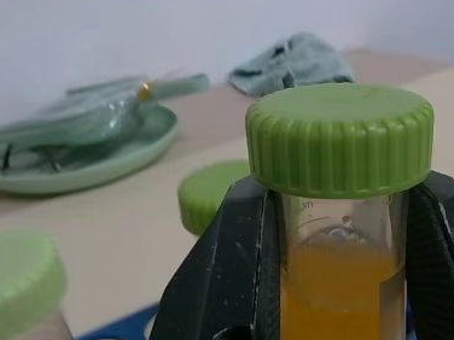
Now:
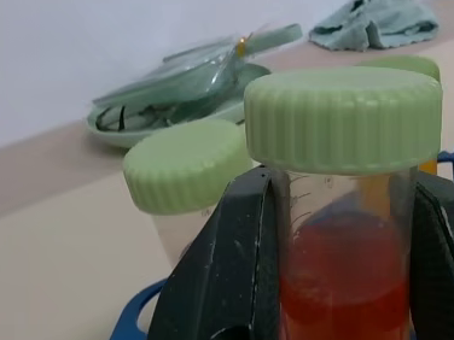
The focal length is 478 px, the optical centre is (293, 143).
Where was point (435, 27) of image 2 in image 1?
[350, 82]
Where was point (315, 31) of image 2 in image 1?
[236, 74]
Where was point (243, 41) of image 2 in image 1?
[147, 87]
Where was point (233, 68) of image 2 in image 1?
[136, 112]
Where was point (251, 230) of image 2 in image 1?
on the gripper
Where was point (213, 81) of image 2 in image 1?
[111, 125]
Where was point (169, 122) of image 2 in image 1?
[58, 166]
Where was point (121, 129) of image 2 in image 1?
[5, 168]
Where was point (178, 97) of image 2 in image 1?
[70, 139]
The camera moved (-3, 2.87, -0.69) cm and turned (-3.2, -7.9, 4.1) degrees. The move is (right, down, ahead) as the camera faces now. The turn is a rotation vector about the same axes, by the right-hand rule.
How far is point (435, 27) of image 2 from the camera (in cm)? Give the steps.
In image 1: (350, 82)
Lens distortion: small
With the camera's turn undone = (350, 82) rotated by (3.2, 7.9, -4.1) degrees = (413, 46)
Shift in x = 413 - 435 = -22 px
Pixels from centre = 413 - 293 = 120 px
Depth = (focal length × move right - pixels from centre × move ahead) / shift = (478 × (-3) - 120 × (-0.69)) / (-22) = (-1434 - (-82.8)) / (-22) = -1351.2 / (-22) = 61.4 cm
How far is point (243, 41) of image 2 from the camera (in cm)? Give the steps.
In image 1: (147, 87)
Lens distortion: small
With the camera's turn undone = (147, 87) rotated by (3.2, 7.9, -4.1) degrees = (211, 70)
Shift in x = 211 - 243 = -32 px
Pixels from centre = 211 - 293 = -82 px
Depth = (focal length × move right - pixels from centre × move ahead) / shift = (478 × (-3) - (-82) × (-0.69)) / (-32) = (-1434 - 56.58) / (-32) = -1490.58 / (-32) = 46.6 cm
